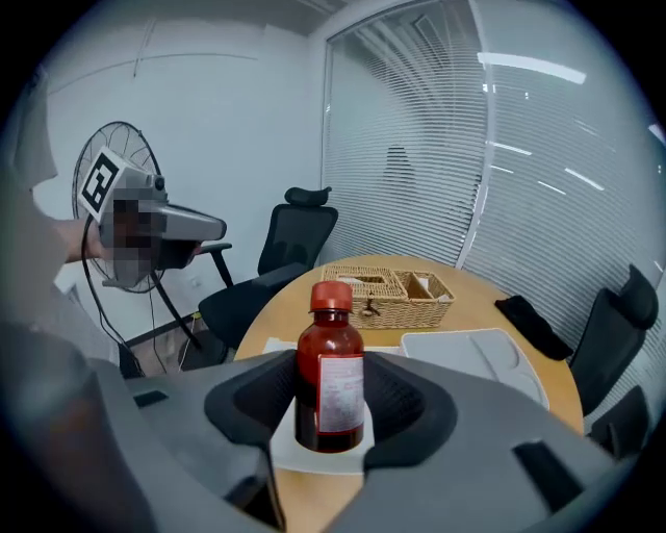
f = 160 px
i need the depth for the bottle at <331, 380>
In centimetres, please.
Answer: 8.6 centimetres
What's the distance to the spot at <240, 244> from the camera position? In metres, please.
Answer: 1.065 metres
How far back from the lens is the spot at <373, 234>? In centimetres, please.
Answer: 96.2 centimetres
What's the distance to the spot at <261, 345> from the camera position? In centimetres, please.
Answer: 28.2 centimetres
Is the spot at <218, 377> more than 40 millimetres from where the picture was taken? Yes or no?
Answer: yes
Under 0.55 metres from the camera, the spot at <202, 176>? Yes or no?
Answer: no
